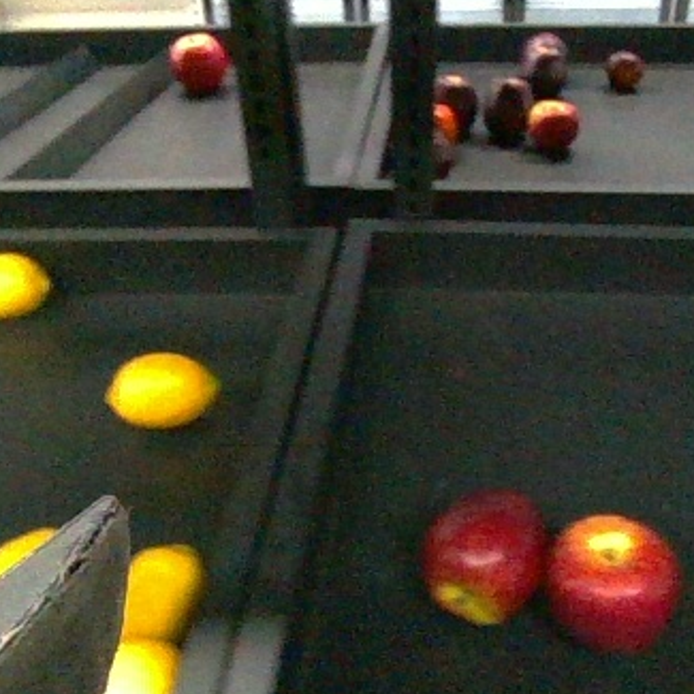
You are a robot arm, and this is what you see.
The lemon near <161, 389>: how wide? Spell it out.
Ten centimetres.
